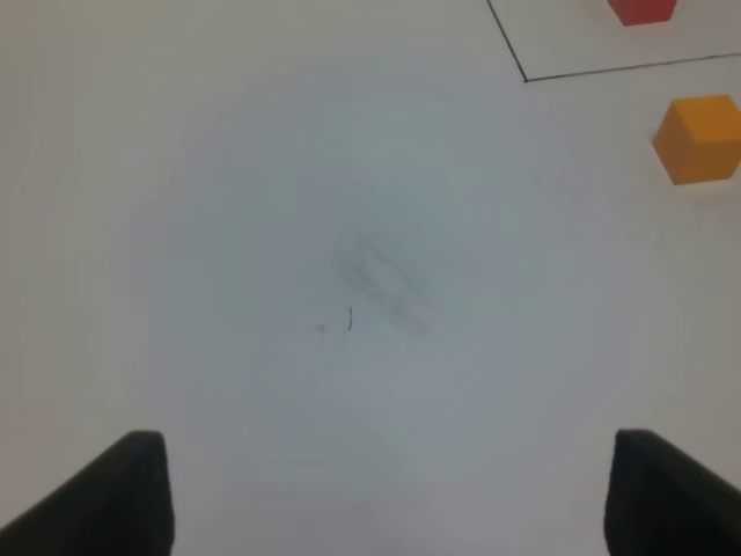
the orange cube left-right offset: 20 centimeters to the right
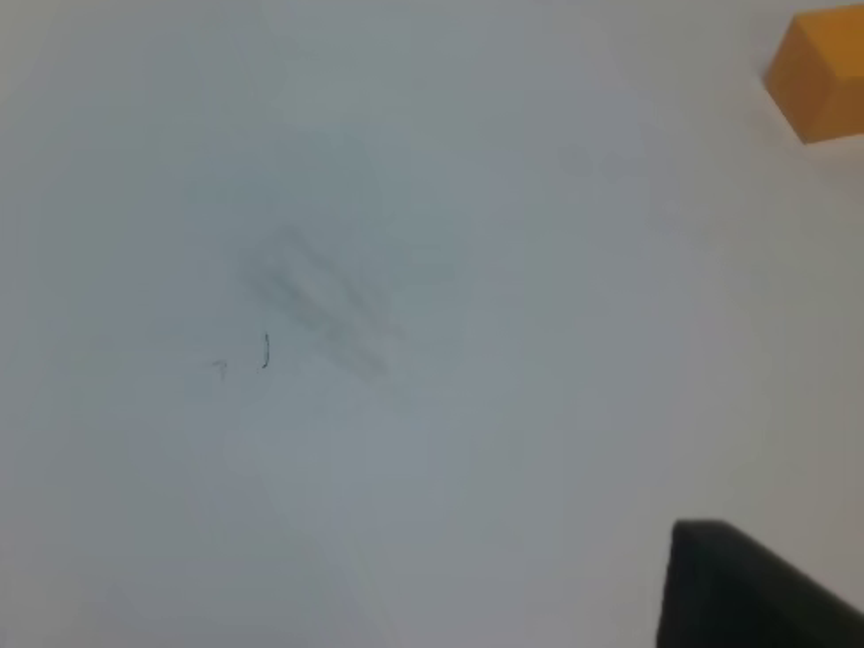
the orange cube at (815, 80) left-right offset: 21 centimeters to the right
